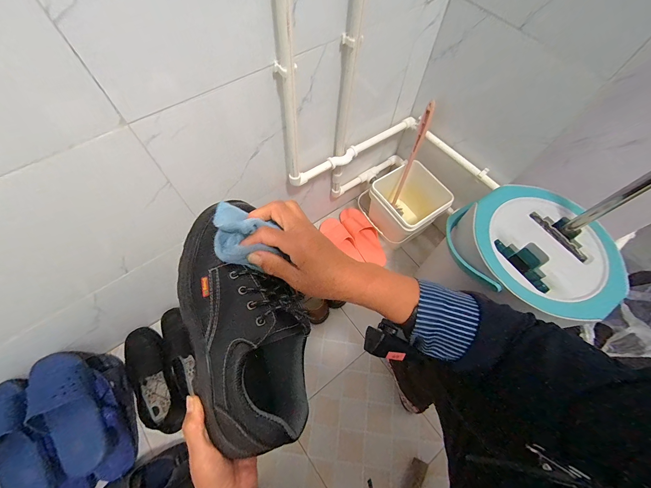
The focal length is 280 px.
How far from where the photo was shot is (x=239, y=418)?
0.263m

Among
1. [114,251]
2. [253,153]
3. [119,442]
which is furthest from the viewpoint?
[114,251]

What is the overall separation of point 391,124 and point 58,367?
1007 mm

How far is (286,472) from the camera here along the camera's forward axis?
683mm

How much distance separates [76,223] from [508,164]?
4.000 ft

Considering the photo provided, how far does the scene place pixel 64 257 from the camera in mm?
771

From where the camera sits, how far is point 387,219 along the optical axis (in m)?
0.841

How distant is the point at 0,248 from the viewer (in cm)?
65.9

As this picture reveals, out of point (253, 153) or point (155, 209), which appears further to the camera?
point (155, 209)

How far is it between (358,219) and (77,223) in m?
0.832

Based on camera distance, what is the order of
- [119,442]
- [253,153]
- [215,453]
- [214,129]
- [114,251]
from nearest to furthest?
[215,453] < [214,129] < [253,153] < [119,442] < [114,251]

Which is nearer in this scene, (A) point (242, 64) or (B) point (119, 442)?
(A) point (242, 64)

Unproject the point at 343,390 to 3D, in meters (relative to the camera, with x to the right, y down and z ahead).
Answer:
(0.050, 0.403, 0.771)

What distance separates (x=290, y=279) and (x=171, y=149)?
1.095 ft

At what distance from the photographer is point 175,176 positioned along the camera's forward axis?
501 millimetres

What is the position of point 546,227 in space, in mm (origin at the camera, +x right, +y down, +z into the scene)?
(436, -33, 556)

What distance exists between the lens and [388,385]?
78.3 cm

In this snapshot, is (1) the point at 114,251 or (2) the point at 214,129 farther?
(1) the point at 114,251

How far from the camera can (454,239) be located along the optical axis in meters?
0.619

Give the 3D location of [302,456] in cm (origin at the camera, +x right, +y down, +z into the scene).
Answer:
(-5.8, 53.2, 70.3)

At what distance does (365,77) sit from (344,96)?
0.811 ft

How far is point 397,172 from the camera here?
901mm

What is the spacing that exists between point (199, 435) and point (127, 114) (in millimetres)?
409
